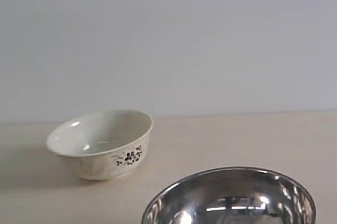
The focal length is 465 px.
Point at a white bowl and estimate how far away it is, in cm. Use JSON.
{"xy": [99, 144], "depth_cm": 61.2}
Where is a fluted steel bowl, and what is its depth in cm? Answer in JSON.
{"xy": [228, 219], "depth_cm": 40.4}
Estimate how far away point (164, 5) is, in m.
0.64
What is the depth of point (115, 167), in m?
0.54
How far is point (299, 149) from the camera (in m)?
0.59
